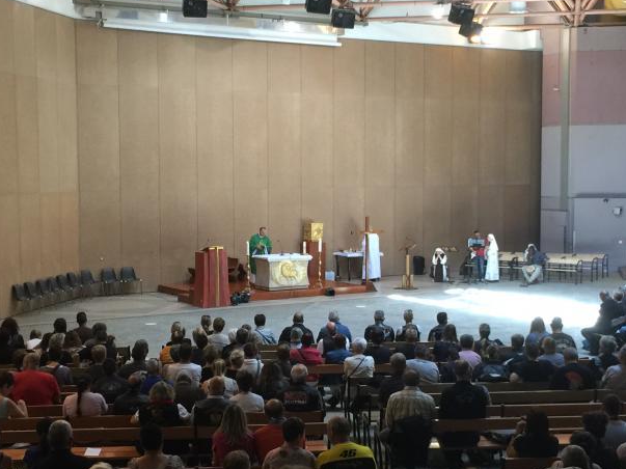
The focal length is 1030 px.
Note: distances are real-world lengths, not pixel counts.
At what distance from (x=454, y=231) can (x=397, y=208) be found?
77.7 inches

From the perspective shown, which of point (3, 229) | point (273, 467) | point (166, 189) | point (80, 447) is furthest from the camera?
point (166, 189)

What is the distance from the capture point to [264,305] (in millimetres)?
22333

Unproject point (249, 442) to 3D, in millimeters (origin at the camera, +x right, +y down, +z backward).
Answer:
(-465, 1528, -7550)

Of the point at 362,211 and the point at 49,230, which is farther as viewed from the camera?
the point at 362,211

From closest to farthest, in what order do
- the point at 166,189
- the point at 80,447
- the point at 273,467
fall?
the point at 273,467 < the point at 80,447 < the point at 166,189

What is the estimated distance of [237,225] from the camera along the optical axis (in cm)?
2554

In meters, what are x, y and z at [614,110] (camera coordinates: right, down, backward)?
(8.34, -3.43, -28.68)

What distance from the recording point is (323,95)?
87.9ft

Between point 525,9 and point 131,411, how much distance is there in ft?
56.7

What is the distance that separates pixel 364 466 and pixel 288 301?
1624 cm

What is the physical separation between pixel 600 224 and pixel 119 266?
1346cm

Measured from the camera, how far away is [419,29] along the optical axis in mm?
28240

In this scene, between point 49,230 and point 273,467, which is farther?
point 49,230

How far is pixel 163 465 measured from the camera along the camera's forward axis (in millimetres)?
6475

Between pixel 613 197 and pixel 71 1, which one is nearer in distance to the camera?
pixel 71 1

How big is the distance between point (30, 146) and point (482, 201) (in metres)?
13.5

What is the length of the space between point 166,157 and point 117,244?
2385 mm

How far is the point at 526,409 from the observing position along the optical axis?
922 cm

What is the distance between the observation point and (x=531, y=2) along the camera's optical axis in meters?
27.9

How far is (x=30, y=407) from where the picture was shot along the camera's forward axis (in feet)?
32.3

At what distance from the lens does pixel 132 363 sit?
447 inches

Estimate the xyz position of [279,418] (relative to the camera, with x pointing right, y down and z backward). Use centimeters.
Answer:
(-26, 144, -806)
